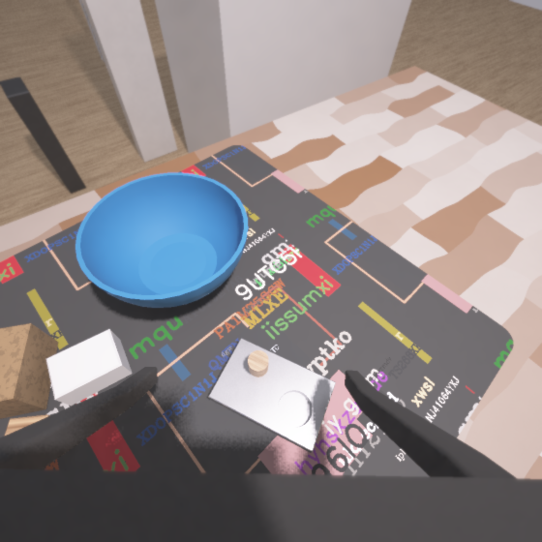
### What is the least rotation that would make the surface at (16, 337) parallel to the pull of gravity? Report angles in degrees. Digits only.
90

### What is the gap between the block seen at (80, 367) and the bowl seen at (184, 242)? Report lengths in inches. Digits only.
0.8

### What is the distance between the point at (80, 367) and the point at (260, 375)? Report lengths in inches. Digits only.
4.3

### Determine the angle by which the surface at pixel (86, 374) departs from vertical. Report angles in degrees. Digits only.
89

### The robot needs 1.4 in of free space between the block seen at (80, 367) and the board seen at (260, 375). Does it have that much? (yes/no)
Yes

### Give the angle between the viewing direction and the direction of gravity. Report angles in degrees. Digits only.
34

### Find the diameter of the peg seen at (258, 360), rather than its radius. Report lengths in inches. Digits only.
0.5

